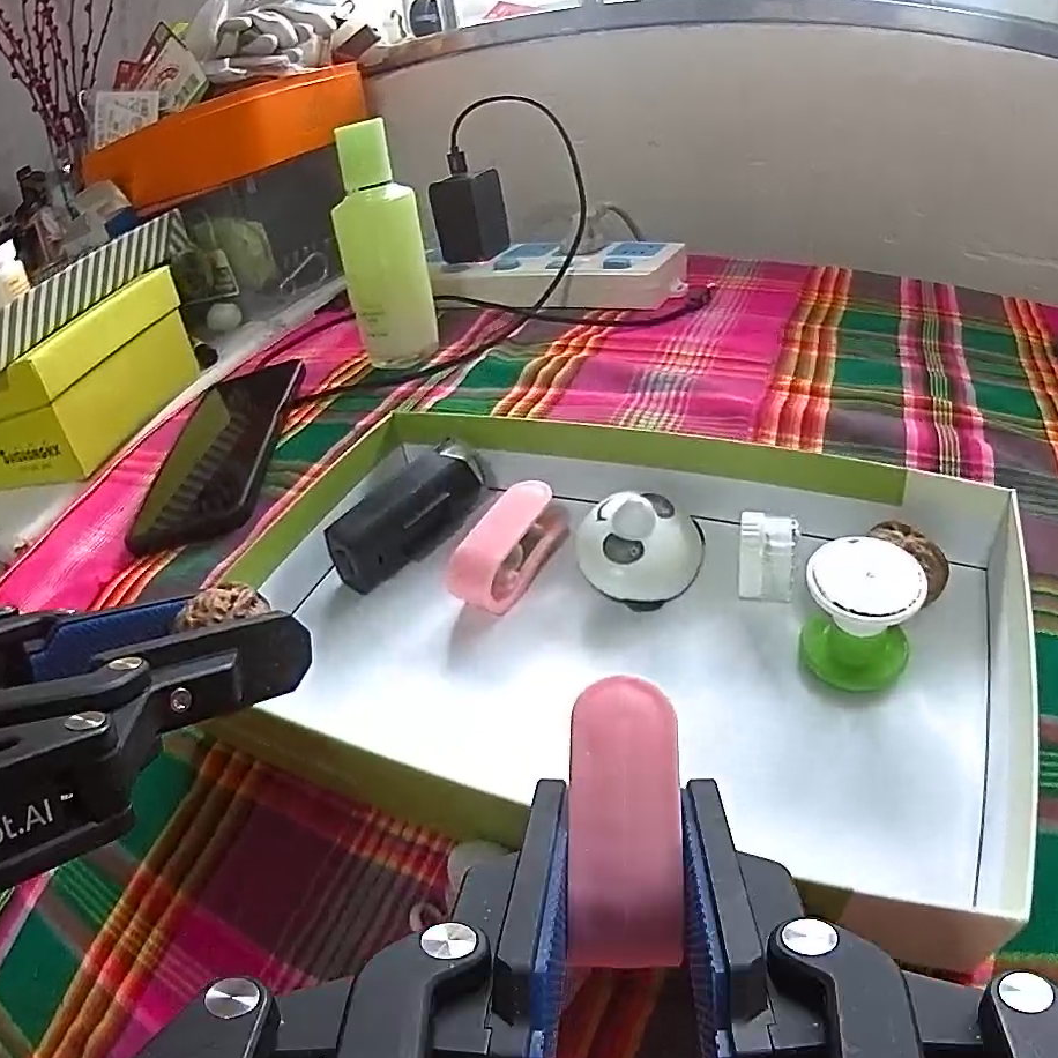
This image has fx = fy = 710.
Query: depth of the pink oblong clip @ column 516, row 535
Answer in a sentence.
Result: I'd estimate 9.0 inches.
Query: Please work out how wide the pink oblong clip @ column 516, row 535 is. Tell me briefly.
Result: Somewhere near 1.0 inches.
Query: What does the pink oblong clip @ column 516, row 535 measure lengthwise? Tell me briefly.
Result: 1.9 inches or so.
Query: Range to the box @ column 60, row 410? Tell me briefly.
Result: Estimated at 13.4 inches.
